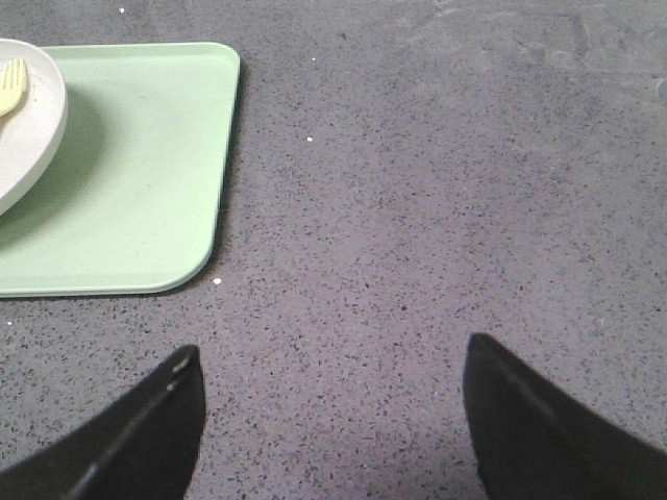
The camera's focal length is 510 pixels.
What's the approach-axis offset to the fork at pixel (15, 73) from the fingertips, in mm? 354 millimetres
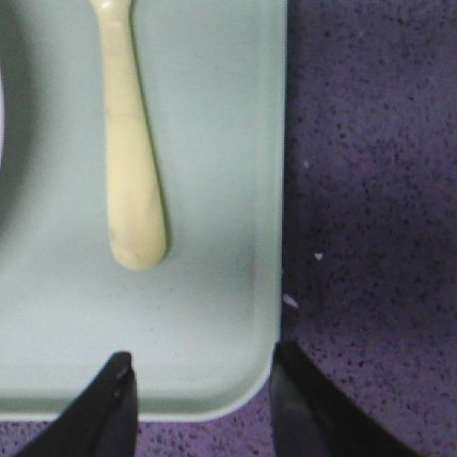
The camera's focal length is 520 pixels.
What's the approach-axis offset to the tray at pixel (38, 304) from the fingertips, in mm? 95 millimetres
